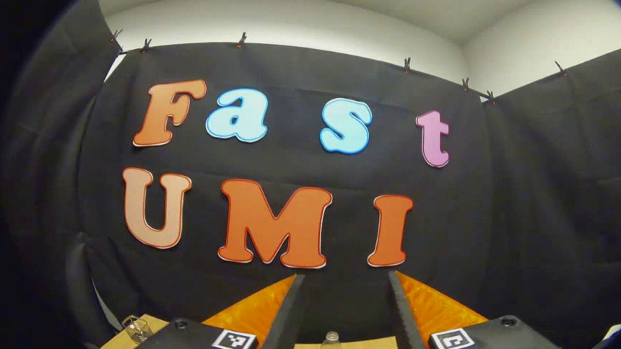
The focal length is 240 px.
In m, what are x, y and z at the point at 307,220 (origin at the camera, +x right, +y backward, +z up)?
(-0.009, -0.596, -0.138)

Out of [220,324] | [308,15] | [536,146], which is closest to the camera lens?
[220,324]

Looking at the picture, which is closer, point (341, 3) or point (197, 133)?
point (197, 133)

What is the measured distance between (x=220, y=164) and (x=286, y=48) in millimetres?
516

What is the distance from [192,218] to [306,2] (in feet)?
6.661

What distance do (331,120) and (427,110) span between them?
0.369 m

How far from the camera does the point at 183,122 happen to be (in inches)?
23.80

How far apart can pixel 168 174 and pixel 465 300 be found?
1116mm

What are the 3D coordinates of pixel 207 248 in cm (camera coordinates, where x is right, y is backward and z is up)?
(-29.5, -56.7, -23.1)

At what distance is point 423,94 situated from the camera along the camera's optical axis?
28.93 inches

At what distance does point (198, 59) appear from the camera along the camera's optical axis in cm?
66.5

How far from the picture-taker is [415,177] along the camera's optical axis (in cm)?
65.5

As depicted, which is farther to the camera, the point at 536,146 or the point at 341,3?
the point at 341,3

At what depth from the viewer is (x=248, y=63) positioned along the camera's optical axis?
26.75 inches

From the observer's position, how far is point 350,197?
2.015 feet

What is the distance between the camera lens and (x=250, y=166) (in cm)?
60.8

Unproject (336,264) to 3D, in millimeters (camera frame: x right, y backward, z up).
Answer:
(66, -587, -284)

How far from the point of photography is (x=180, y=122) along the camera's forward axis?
60.1 centimetres

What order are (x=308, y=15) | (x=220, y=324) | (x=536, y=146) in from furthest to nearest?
(x=308, y=15) > (x=536, y=146) > (x=220, y=324)

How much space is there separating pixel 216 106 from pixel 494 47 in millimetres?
2154

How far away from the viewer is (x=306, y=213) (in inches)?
23.53

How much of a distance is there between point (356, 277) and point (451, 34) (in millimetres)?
2464

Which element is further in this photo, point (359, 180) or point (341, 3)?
point (341, 3)
